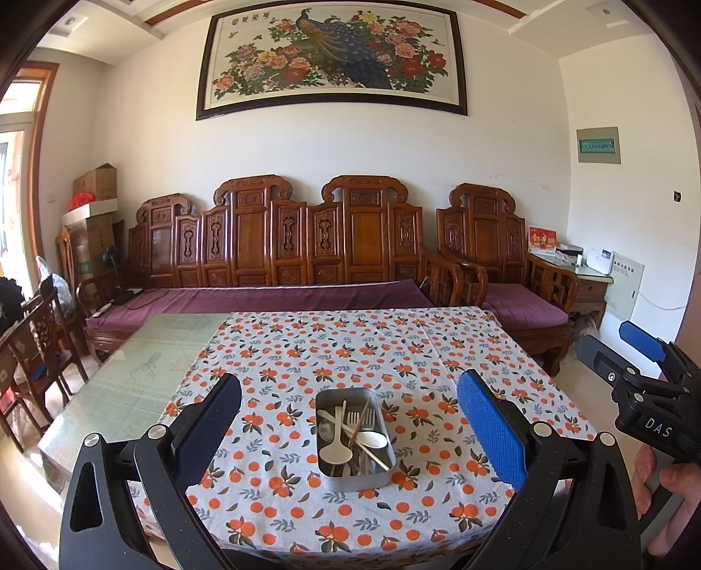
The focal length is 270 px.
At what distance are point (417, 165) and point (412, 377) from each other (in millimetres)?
1382

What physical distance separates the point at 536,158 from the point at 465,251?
1.01 m

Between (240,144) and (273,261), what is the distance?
2.673 ft

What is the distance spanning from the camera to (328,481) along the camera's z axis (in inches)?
13.34

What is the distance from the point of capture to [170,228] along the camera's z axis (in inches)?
59.62

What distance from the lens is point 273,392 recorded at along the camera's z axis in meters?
0.58

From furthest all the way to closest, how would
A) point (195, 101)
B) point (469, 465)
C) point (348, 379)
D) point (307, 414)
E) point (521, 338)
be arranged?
point (195, 101) → point (521, 338) → point (348, 379) → point (307, 414) → point (469, 465)

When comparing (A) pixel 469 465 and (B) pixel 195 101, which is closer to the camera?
(A) pixel 469 465

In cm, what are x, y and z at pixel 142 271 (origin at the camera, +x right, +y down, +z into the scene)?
(-152.8, -19.9, 154.1)

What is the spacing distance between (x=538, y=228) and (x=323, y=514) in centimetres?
208.9

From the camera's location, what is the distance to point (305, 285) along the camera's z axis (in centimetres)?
159.3

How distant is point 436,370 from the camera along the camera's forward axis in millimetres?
657

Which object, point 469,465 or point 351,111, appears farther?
point 351,111

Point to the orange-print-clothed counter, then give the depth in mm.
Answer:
[438, 350], 743 mm

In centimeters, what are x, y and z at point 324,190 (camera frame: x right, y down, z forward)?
(-15.2, -64.8, 152.1)

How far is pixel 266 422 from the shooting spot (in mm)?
494

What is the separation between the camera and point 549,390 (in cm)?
53.2

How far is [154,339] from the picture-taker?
76.0 centimetres
